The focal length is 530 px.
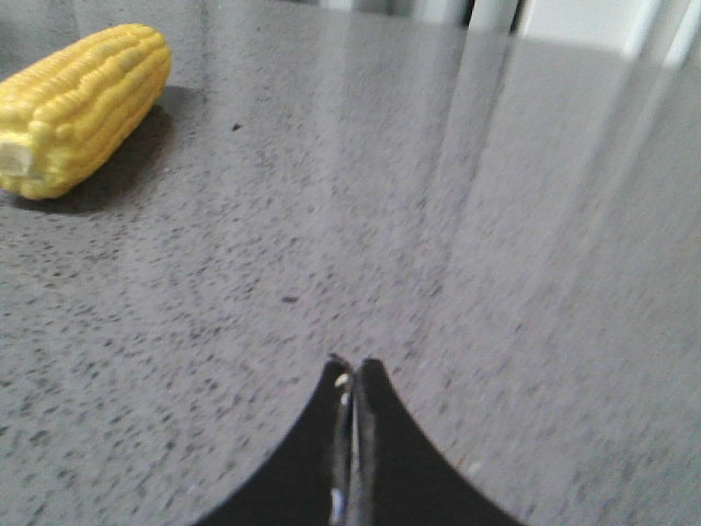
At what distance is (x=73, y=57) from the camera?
0.813ft

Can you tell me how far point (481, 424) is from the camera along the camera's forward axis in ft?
0.561

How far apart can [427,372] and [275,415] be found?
5.5 cm

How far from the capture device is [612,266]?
0.256m

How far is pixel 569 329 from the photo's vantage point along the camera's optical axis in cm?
21.5

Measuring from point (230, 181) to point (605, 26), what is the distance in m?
0.523

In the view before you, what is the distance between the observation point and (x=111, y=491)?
13.8 centimetres

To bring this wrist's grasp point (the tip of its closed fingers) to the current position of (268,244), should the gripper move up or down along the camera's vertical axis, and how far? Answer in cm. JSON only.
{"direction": "up", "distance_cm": 3.5}

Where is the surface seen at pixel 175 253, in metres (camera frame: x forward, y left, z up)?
(0.221, 0.073, -0.001)

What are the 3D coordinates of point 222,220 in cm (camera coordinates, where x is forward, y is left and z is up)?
(24.4, 6.0, 1.4)

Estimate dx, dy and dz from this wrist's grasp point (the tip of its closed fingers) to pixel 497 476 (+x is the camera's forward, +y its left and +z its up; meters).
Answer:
(0.040, -0.041, -0.033)

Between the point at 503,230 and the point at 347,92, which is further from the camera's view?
the point at 347,92

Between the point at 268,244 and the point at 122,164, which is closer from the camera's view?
the point at 268,244

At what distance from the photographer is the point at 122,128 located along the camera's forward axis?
255 millimetres

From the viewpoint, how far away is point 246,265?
0.220m

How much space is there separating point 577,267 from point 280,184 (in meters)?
0.151

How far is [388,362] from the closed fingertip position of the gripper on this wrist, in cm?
7.1

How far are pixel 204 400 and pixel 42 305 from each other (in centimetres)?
7.2

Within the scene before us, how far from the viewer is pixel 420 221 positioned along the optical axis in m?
0.267

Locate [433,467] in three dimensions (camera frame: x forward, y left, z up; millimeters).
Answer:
(75, -11, -30)

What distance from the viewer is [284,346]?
0.614 feet

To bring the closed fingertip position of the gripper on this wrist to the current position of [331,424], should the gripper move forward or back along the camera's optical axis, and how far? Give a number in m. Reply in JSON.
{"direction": "back", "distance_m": 0.030}

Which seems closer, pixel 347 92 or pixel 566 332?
pixel 566 332

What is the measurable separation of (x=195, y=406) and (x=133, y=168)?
155 mm

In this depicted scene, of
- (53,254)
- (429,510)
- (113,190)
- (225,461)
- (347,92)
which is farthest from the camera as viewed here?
(347,92)

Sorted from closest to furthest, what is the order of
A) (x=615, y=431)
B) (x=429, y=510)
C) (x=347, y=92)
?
1. (x=429, y=510)
2. (x=615, y=431)
3. (x=347, y=92)

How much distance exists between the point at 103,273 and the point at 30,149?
5.7 cm
